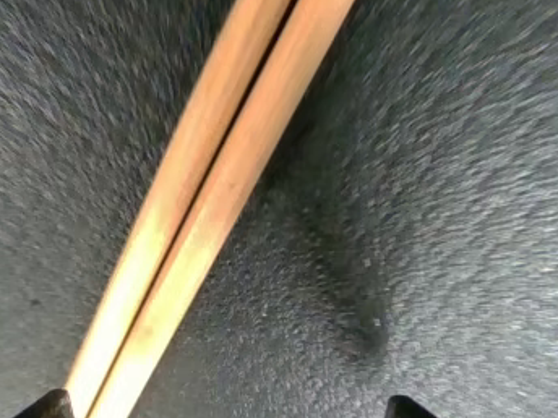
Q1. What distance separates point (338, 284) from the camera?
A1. Roughly 3.9 in.

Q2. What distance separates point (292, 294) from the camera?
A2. Roughly 3.9 in.

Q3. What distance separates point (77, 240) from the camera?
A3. Roughly 3.8 in.

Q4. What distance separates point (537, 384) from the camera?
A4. Roughly 4.1 in.

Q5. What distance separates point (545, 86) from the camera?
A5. Roughly 3.2 in.

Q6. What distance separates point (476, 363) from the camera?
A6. Roughly 4.1 in.

